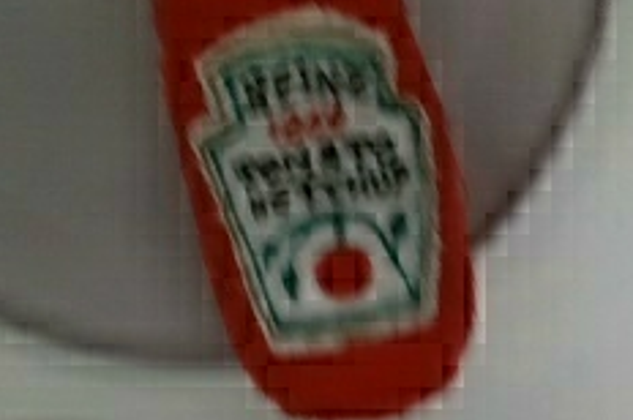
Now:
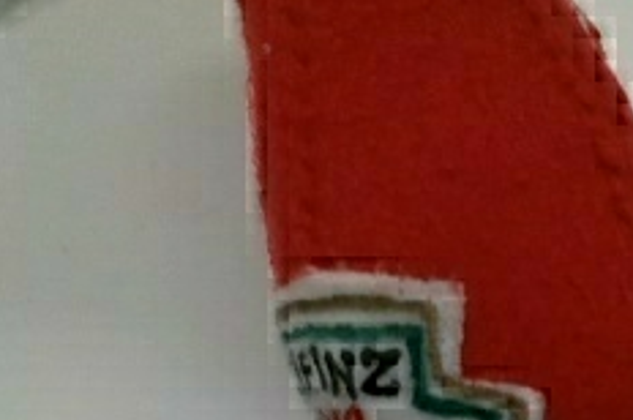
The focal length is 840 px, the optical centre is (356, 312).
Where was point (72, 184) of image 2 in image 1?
out of view
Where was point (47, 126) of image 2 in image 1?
out of view
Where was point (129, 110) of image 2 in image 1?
out of view
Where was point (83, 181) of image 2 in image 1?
out of view
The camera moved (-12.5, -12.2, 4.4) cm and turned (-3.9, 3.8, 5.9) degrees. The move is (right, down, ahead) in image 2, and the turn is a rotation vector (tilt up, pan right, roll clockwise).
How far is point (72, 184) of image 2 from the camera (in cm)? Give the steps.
In image 1: out of view, so can't triangulate
Depth ~ 23.5 cm
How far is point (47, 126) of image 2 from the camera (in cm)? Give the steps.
In image 1: out of view, so can't triangulate
Depth ~ 23.4 cm
